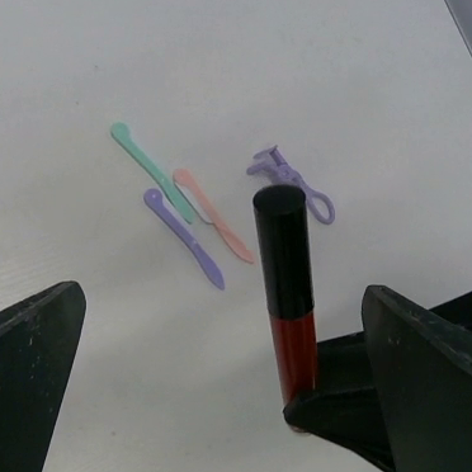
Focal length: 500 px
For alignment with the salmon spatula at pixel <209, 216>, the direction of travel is left.
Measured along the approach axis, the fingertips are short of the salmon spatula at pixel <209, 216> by 0.210 meters.
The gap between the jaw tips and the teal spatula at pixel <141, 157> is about 0.296 meters.
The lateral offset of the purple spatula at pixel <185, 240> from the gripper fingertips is 0.042 meters to the left.
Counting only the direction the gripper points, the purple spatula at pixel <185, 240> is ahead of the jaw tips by 0.184 meters.
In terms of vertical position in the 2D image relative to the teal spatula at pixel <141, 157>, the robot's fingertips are further down.
